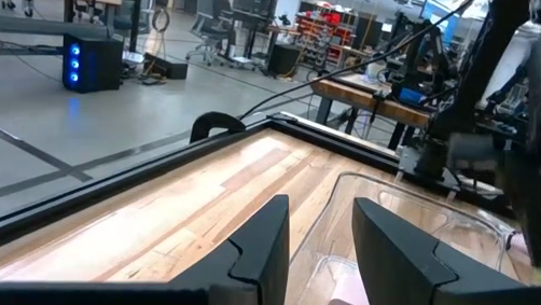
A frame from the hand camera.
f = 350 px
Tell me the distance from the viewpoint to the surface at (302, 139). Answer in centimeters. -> 81.9 centimeters.
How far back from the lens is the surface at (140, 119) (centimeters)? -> 327.8 centimeters.
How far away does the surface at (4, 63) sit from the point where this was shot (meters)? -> 3.814 meters.
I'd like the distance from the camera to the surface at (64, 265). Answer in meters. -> 0.310 meters.
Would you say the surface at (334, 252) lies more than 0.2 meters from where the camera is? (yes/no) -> Yes.
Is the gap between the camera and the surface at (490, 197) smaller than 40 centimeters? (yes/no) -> No.
